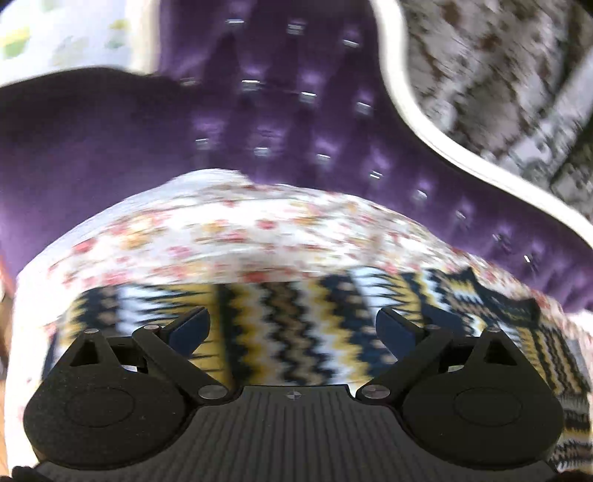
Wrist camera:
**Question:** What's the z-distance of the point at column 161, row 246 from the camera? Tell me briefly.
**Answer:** Maybe 0.26 m.

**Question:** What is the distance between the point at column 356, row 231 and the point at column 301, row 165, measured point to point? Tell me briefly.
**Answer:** My estimate is 0.16 m.

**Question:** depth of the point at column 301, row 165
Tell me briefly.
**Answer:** It's about 0.46 m away.

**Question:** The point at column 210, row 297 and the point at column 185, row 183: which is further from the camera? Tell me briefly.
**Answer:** Looks like the point at column 185, row 183.

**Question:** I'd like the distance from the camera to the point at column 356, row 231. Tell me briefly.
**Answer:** Somewhere near 0.37 m.

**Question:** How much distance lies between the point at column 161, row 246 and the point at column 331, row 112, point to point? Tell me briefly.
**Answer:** Around 0.33 m, point to point.

